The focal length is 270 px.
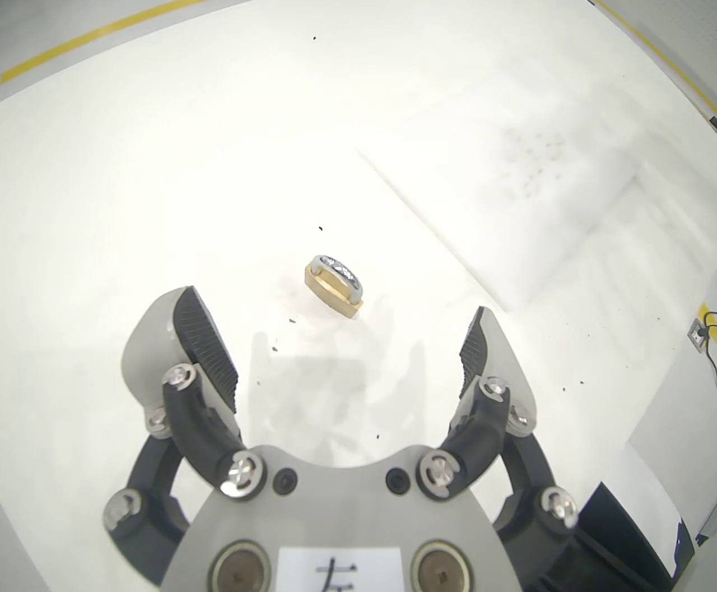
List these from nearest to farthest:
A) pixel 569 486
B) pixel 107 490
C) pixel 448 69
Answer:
pixel 107 490
pixel 569 486
pixel 448 69

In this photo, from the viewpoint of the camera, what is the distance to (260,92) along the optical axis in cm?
25.1

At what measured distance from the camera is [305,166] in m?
0.236

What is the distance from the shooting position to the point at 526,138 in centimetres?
27.6

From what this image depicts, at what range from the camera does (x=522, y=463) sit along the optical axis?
73 millimetres

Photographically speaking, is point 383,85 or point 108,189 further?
point 383,85

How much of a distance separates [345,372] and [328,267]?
0.284ft

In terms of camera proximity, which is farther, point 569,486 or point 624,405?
point 624,405

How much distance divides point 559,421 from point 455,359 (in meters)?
0.103

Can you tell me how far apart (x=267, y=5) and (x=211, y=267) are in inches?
12.95

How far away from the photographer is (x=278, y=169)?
0.760 ft

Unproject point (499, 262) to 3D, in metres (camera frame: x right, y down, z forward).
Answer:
(0.135, -0.031, 0.235)

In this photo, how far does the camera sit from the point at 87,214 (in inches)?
7.89

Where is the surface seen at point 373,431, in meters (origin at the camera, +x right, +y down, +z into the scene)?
(0.018, 0.096, 0.189)

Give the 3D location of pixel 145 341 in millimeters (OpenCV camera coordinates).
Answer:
(-65, 14, 83)

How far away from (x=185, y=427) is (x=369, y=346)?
0.487 feet

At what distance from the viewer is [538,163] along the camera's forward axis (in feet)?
0.882

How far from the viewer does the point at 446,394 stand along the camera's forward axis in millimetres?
203

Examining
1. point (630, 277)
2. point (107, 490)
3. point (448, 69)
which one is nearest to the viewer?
point (107, 490)

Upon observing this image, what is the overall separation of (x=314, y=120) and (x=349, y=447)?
0.282 meters

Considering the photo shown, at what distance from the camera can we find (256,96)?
0.249 metres

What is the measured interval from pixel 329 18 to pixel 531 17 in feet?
1.042

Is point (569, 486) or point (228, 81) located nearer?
point (569, 486)
